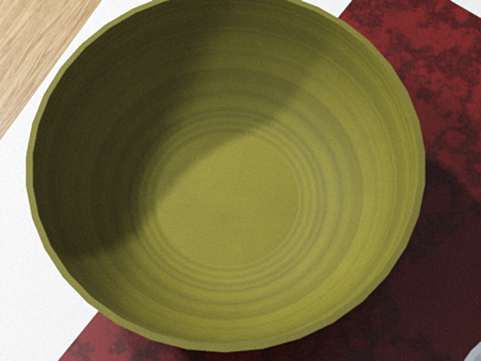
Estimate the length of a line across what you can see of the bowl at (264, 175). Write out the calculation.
Real span ≈ 17.3 cm
Edge pixels: (25, 175), (424, 175)
Span in the image = 424 - 25 = 399 px
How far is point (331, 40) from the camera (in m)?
0.42
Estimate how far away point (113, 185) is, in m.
0.43
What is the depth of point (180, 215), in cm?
43.1
